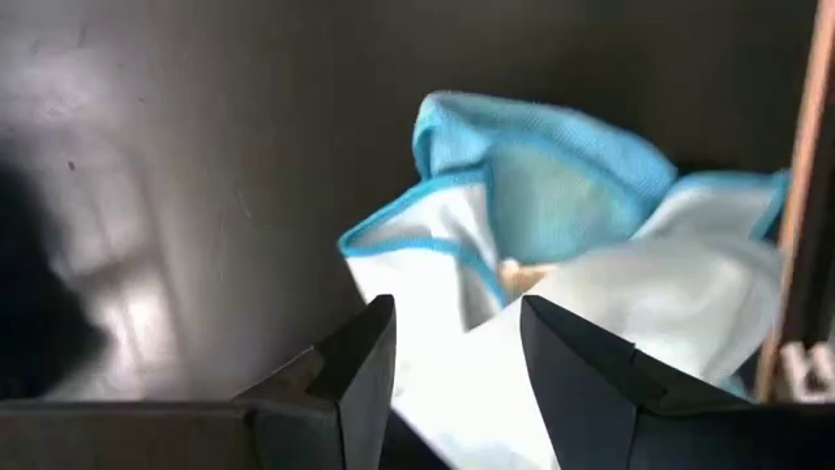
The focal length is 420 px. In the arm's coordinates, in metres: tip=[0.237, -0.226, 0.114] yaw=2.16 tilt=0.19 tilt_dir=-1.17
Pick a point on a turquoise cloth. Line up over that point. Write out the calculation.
Turquoise cloth: pixel (548, 165)
Going straight down, the gripper lands at: (481, 218)
Error right in the image: about 0.028 m
Error up in the image: about 0.024 m
Image right, in the arm's axes = (cos(yaw), sin(yaw)) = (cos(2.16), sin(2.16)) = (-0.556, 0.831)
Image up, in the arm's axes = (-sin(yaw), cos(yaw)) = (-0.831, -0.556)
Move = error right * image right + error up * image up = 0.028 * (-0.556, 0.831) + 0.024 * (-0.831, -0.556) = (-0.036, 0.010) m
Goal = tip + move = (0.237, -0.226) + (-0.036, 0.010) = (0.201, -0.216) m
Distance to move = sqrt((-0.036)^2 + 0.010^2) = 0.037 m
Lined up to begin with (within 0.02 m)? 0.037 >= 0.02, so no
